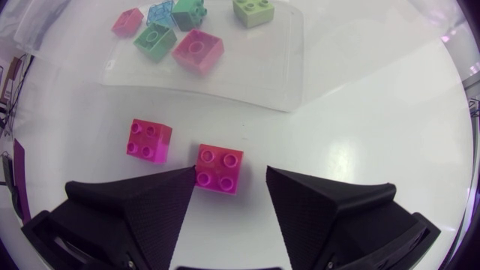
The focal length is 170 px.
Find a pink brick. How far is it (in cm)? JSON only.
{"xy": [148, 140], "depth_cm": 12.3}
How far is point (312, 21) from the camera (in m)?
0.156
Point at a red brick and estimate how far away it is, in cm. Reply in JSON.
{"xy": [219, 169], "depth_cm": 11.5}
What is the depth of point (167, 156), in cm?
13.9
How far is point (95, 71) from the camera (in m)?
0.168
